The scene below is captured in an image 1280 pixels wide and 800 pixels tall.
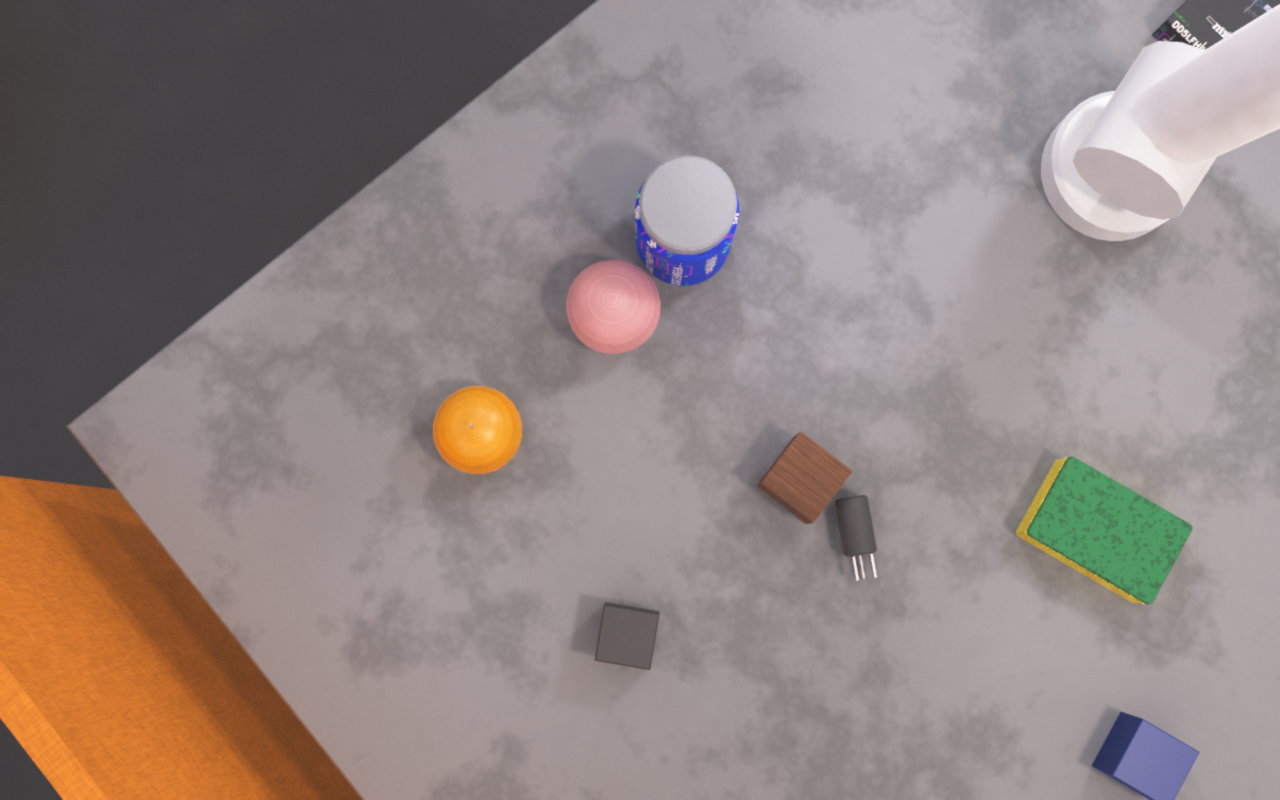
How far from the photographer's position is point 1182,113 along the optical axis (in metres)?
0.820

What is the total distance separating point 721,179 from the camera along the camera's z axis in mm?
894

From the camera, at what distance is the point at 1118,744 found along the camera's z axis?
0.935 meters

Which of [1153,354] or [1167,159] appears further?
[1153,354]

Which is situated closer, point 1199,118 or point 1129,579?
point 1199,118

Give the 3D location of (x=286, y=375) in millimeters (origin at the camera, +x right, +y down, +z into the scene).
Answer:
(-258, -18, 993)

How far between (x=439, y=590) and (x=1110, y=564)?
47.1cm

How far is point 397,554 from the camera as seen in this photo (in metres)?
0.978

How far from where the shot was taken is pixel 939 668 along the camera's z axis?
38.12 inches

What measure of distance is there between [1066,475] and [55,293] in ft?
4.183

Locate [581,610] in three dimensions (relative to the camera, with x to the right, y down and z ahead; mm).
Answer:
(-42, 151, 973)

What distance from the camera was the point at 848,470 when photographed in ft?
3.080

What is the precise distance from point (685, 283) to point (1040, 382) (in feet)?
0.881

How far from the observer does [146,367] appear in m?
0.994

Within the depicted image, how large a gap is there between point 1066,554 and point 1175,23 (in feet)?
1.296

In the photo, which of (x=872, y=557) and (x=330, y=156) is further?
(x=330, y=156)

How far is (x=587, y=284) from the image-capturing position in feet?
3.081
